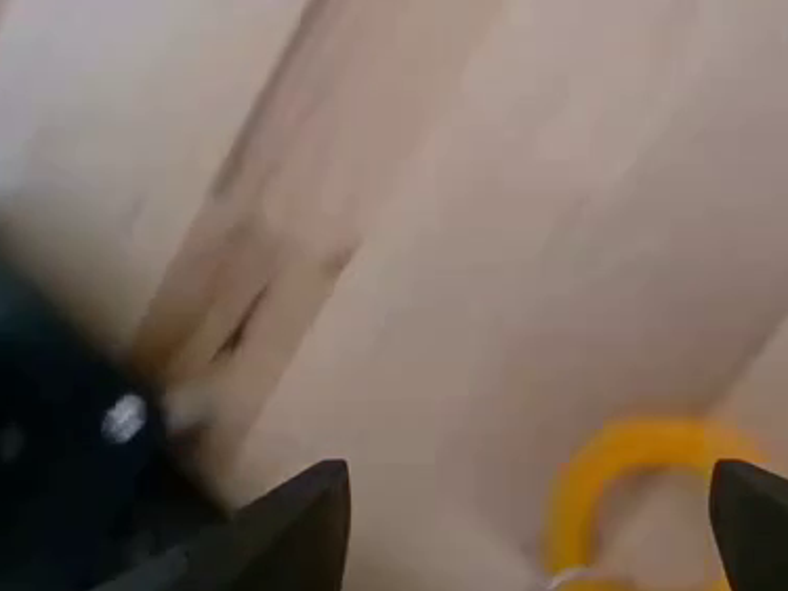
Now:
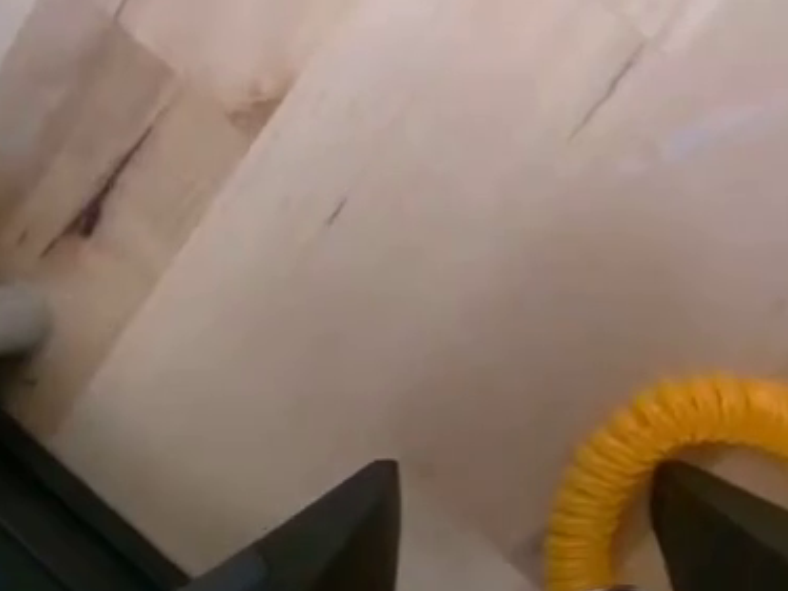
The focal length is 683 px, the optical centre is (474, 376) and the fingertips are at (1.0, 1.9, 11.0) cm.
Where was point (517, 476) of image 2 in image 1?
[525, 490]
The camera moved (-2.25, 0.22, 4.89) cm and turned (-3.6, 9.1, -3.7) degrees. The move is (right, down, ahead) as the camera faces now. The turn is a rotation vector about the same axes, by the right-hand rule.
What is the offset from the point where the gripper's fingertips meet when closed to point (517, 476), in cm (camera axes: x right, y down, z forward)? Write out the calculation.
Match in image 1: (525, 490)
Lens distortion: small
Corrected for the turn = (525, 490) rotated by (3.6, -9.1, 3.7) degrees = (410, 446)
Disparity in x = 410 - 517 = -107 px
Pixels from centre = 410 - 474 = -64 px
Depth = (focal length * move right - pixels from centre * move ahead) / disparity = (683 * (-2.25) - (-64) * 4.89) / (-107) = (-1536.75 - (-312.96)) / (-107) = -1223.79 / (-107) = 11.4 cm
Right of the camera = (x - centre x) * depth / focal length = (517 - 474) * 11.4 / 683 = 0.7 cm
Down from the camera = (y - centre y) * depth / focal length = (476 - 376) * 11.4 / 683 = 1.7 cm
From the fingertips = (right, down, depth) - fingertips = (0.7, 1.7, 11.4) - (1.0, 1.9, 11.0) = (-0.3, -0.2, 0.4) cm
Would closing now pinch that exact spot? maybe
